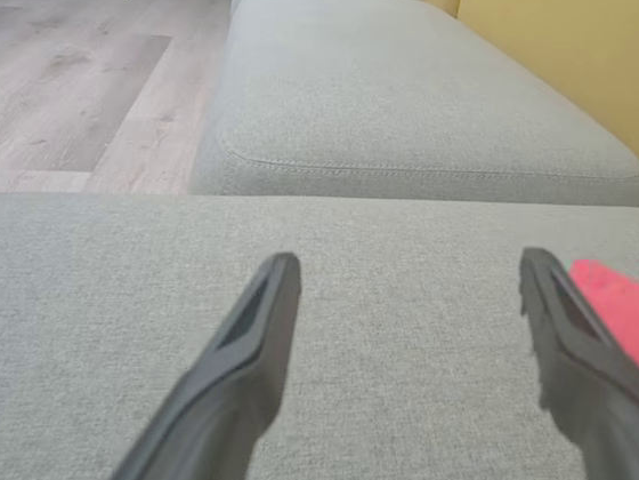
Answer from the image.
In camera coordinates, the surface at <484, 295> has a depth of 323 mm.
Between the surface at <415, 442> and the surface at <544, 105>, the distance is 644 mm.
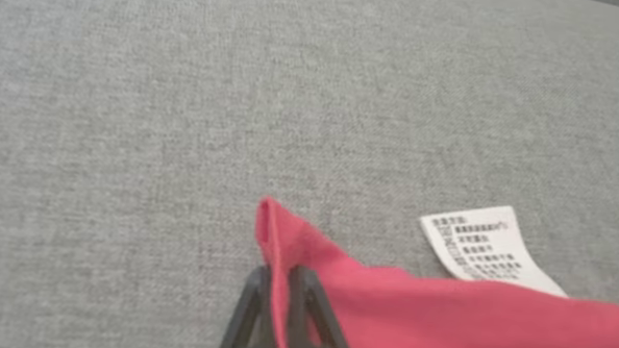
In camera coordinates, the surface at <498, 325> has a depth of 112 mm.
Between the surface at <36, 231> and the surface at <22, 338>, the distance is 23 mm.
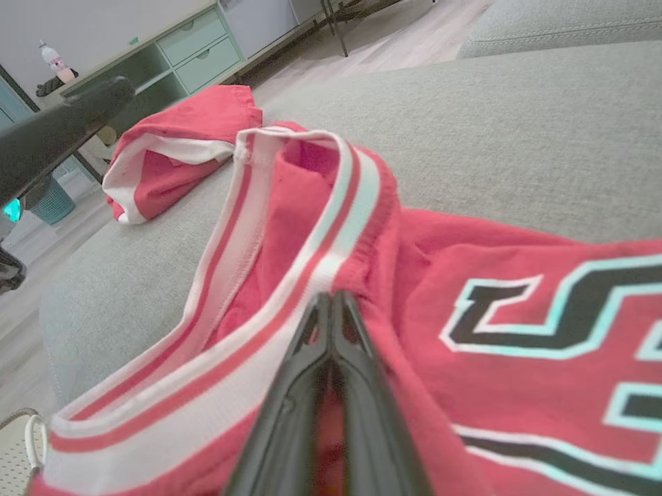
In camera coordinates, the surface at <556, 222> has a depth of 141 mm.
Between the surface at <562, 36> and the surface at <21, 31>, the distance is 2291 mm.
